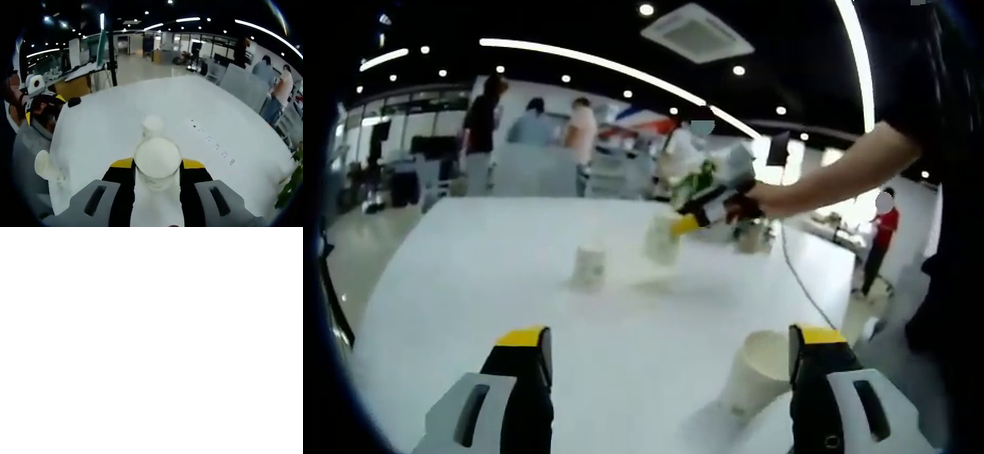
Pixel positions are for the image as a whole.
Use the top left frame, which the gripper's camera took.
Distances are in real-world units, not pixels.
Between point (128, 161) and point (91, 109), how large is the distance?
42.7 centimetres

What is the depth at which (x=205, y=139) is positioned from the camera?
1.027 ft

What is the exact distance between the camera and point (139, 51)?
542.3 cm

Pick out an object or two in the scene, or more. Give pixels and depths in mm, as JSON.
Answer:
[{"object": "standing cup", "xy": [153, 125], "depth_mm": 249}, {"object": "paper cup", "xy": [158, 161], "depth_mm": 96}, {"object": "white table", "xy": [227, 118], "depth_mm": 410}]

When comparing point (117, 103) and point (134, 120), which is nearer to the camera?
point (134, 120)

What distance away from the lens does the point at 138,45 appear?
17.072 ft

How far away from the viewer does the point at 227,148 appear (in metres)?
0.280

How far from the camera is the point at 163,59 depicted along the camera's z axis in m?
4.710

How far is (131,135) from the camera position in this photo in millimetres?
315

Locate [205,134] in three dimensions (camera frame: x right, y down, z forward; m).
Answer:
(0.181, 0.071, 0.332)

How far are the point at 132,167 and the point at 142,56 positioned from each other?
6.771m

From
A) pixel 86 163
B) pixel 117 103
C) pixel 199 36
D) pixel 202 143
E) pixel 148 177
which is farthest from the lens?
pixel 199 36

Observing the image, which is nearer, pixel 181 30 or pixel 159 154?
pixel 159 154

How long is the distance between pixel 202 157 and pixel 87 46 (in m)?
7.492

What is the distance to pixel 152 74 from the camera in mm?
3542

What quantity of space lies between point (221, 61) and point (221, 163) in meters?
4.976

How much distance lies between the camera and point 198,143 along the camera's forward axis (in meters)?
0.299

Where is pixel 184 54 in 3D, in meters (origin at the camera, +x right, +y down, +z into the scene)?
(1.583, -3.508, 4.907)
